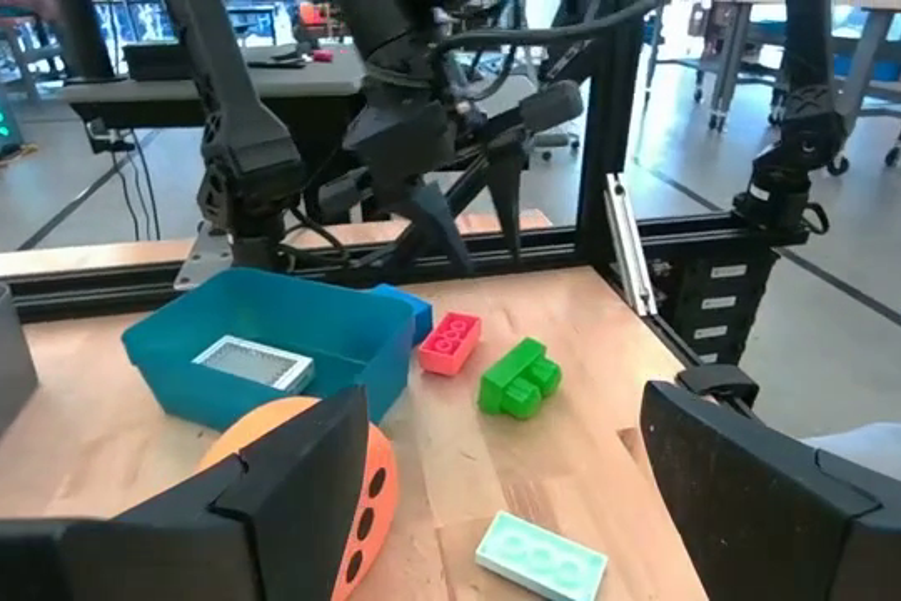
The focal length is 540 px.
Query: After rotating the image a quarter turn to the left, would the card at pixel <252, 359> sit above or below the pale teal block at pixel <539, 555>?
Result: Below
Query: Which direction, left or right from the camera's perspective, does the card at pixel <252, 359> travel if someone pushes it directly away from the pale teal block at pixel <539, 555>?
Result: Left
